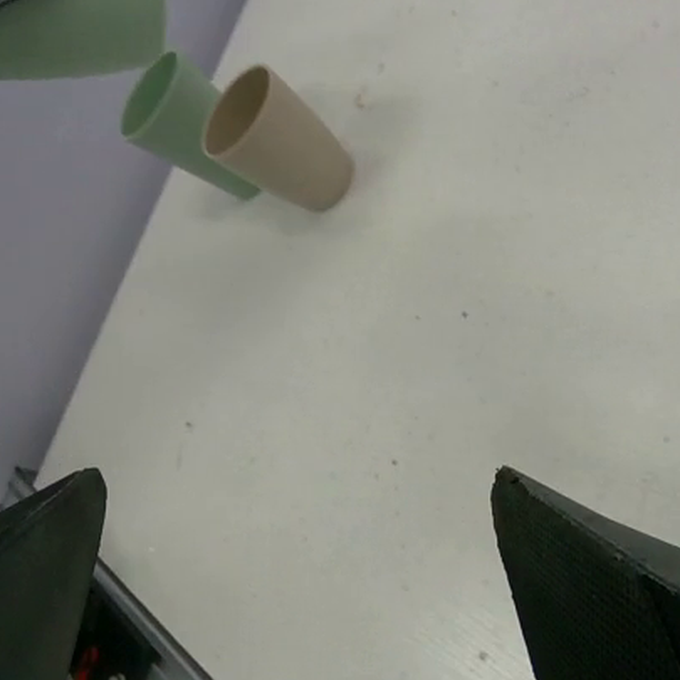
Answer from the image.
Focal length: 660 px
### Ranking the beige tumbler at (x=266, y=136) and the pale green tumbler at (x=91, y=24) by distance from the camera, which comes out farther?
the beige tumbler

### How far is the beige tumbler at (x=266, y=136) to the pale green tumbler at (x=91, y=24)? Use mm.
around 168 mm

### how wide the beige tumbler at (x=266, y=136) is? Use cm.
around 6.8 cm

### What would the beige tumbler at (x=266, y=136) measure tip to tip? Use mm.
around 122 mm

